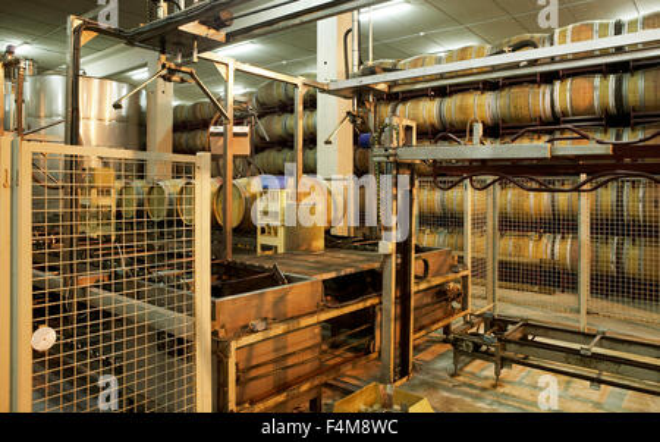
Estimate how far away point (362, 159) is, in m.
7.096
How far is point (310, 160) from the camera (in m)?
7.637
